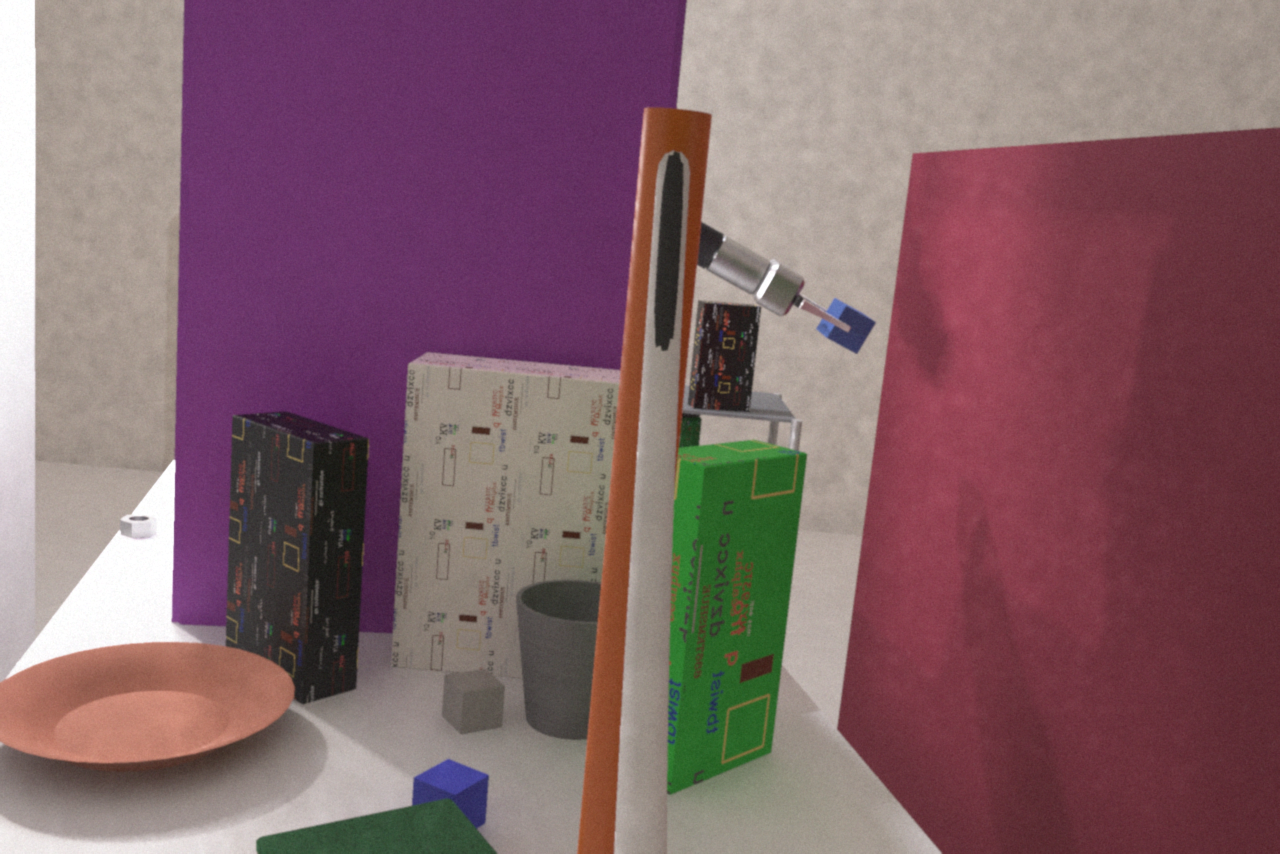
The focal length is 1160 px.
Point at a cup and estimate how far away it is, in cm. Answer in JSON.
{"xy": [558, 654], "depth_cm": 66.5}
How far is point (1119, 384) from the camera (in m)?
1.039
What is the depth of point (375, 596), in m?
0.814
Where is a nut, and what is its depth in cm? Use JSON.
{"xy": [138, 526], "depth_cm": 97.7}
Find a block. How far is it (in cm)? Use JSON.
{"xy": [473, 701], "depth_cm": 67.5}
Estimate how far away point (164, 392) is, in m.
4.252
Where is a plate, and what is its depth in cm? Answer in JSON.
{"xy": [141, 704], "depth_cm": 66.7}
